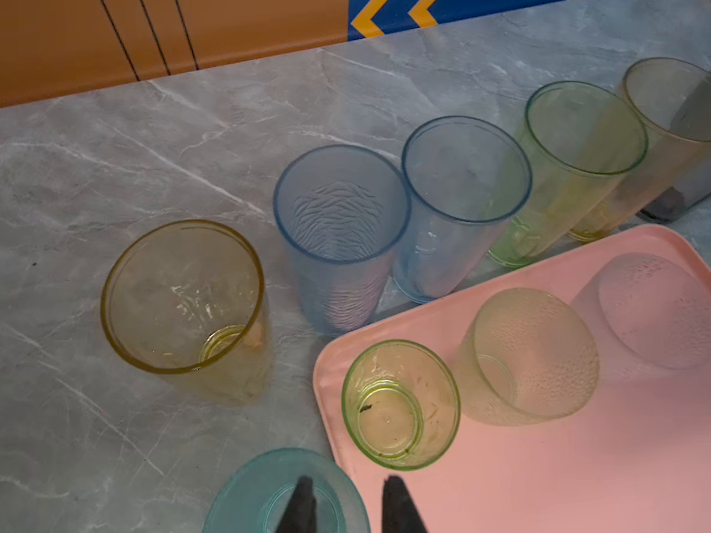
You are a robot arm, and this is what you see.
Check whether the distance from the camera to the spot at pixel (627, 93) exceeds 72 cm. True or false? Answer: false
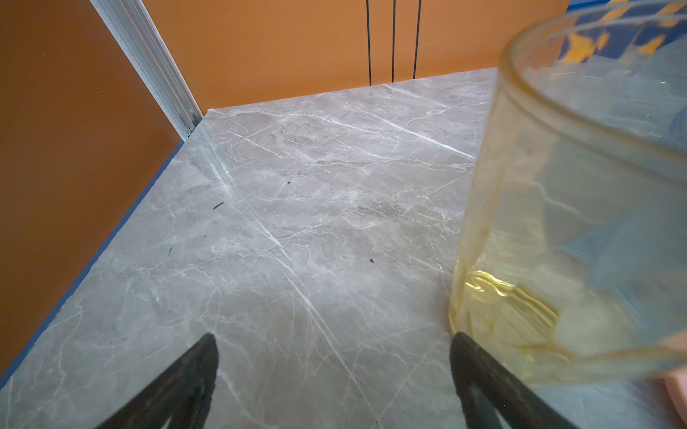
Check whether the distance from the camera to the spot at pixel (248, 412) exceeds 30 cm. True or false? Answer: false
